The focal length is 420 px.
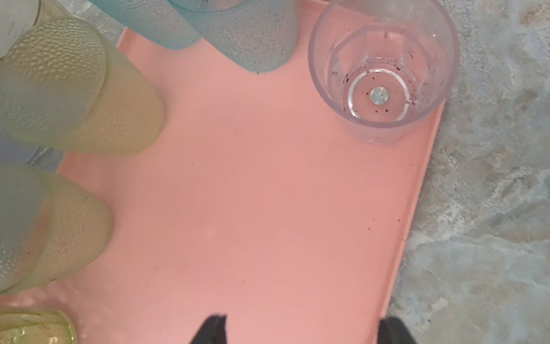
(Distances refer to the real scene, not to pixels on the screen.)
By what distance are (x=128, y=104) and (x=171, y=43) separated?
8.4cm

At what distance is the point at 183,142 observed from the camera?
0.34 m

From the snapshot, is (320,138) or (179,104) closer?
(320,138)

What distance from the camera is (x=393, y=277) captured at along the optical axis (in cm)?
28.3

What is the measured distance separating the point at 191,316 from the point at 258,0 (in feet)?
0.70

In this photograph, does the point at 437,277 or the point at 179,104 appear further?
the point at 179,104

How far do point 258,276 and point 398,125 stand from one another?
15.3 centimetres

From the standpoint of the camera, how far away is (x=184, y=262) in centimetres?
32.9

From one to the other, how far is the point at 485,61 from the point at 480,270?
0.461 ft

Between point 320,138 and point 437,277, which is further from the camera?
point 320,138

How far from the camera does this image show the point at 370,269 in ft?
0.97

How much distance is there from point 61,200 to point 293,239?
0.501 feet

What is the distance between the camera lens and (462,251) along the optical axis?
289 millimetres

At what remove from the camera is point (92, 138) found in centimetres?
26.8

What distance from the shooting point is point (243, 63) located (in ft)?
1.01

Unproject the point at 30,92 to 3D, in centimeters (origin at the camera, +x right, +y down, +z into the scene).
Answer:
(-14.9, -4.8, 26.4)

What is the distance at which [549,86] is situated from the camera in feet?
0.94

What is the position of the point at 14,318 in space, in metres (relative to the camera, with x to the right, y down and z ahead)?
(-0.163, 0.083, 0.294)

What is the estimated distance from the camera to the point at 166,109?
350 millimetres

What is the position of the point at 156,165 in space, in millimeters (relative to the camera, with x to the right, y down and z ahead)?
(-94, -7, 345)

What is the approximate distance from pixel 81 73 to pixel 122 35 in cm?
11.8
